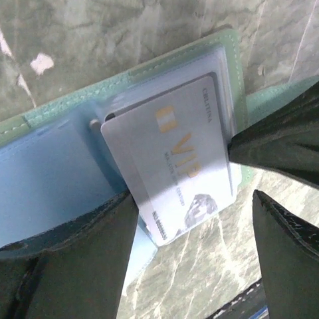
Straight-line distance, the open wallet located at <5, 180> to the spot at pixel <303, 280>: 116 millimeters.
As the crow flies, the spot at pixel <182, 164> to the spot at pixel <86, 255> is 70 millimeters.
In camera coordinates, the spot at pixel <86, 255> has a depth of 90 millimeters.
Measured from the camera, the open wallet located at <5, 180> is 126 millimeters away.
